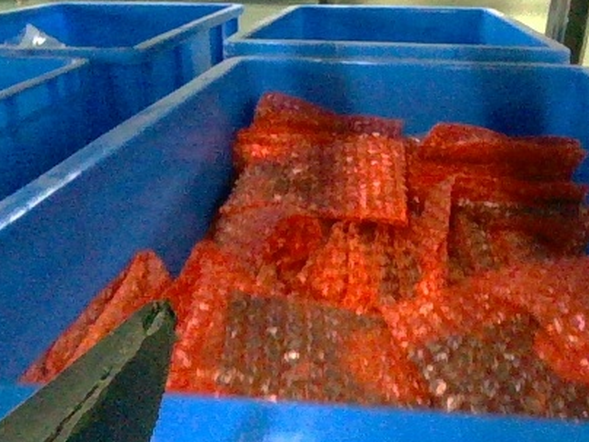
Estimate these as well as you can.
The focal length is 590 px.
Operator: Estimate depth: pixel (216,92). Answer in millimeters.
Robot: 490 mm
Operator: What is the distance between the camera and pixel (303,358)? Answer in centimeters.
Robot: 26.6 cm
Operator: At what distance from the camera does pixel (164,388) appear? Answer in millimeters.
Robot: 102 mm
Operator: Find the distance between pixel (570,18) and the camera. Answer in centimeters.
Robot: 78.0 cm
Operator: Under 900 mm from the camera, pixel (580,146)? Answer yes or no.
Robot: yes
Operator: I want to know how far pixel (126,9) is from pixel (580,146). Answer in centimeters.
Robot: 83.6 cm
